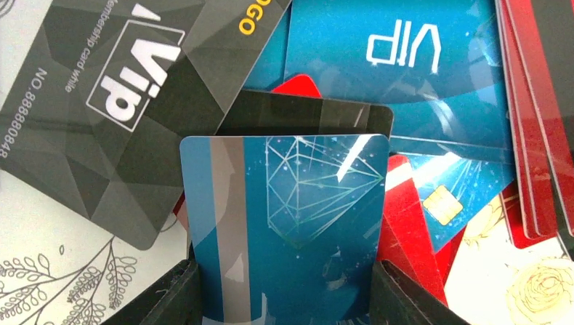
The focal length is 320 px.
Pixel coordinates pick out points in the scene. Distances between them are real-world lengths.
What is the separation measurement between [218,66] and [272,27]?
0.017m

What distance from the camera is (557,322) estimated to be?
0.371ft

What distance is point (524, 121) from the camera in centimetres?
8.9

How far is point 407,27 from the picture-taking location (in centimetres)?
8.4

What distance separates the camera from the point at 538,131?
3.54 inches

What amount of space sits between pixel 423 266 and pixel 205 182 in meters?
0.070

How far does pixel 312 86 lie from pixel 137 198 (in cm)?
5.7

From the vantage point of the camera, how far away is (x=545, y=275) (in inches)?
4.29

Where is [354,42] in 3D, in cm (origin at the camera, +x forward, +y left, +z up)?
(8.4, -1.8, 3.2)

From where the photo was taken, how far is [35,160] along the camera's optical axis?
8.5 cm

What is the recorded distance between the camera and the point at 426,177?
9.4 cm

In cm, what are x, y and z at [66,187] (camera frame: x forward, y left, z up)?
(8.6, 6.2, -0.7)

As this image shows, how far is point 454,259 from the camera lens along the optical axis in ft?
0.343

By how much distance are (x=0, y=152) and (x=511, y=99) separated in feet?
0.470

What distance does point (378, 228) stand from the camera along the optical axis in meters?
0.086

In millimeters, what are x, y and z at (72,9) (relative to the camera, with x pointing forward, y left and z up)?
(80, 56, 40)

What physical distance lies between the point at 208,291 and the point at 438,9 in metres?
0.100
